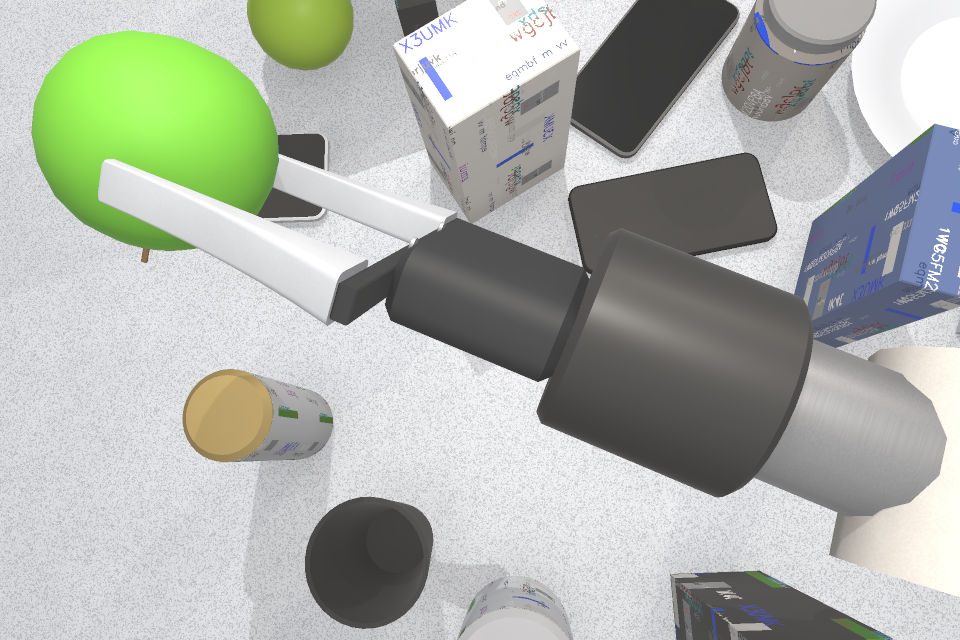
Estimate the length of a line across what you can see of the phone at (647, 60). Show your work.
Physical size ≈ 7.6 cm
Endpoints: (610, 32), (684, 89)
Size in pixels = √((684 - 610)² + (89 - 32)²) = 93 px
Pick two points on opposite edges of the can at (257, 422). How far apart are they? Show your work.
Physical size ≈ 5.0 cm
Endpoints: (257, 375), (257, 460)
Size in pixels = 460 - 375 = 85 px
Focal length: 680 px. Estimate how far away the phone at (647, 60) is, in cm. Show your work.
Distance from the camera = focal length · physical size / size in pixels = 680 · 7.6 / 93 = 55.6 cm
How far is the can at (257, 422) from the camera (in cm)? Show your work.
Distance from the camera = focal length · physical size / size in pixels = 680 · 5.0 / 85 = 40.0 cm
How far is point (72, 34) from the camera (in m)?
0.597
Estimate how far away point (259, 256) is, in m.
0.202
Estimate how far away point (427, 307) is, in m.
0.216
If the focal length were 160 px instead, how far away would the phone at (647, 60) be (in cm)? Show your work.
Distance from the camera = focal length · physical size / size in pixels = 160 · 7.6 / 93 = 13.1 cm
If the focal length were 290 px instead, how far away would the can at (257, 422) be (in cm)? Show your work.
Distance from the camera = focal length · physical size / size in pixels = 290 · 5.0 / 85 = 17.1 cm
